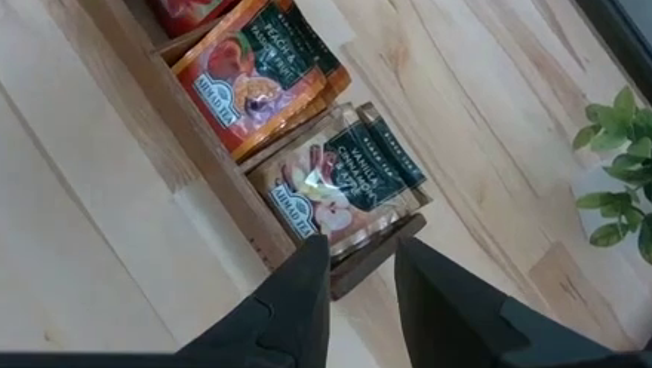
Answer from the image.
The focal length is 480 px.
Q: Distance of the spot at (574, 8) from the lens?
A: approximately 0.44 m
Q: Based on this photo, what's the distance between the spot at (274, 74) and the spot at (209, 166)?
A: approximately 0.06 m
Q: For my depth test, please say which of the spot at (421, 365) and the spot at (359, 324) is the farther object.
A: the spot at (359, 324)
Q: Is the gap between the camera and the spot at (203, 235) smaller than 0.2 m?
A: no
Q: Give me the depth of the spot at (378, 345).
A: approximately 0.31 m
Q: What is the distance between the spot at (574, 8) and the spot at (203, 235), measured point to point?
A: approximately 0.39 m
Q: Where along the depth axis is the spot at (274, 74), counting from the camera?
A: approximately 0.26 m
